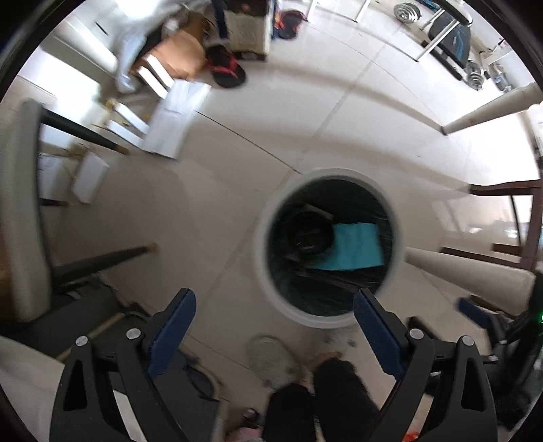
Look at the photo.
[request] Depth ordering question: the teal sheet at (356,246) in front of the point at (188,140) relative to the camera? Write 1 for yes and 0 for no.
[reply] 1
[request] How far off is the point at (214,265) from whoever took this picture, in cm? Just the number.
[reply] 56.4
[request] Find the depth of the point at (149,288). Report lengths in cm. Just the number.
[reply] 55.9
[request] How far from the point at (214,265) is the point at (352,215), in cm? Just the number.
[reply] 38.7
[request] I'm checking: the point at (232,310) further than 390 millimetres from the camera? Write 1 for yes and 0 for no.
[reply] 1
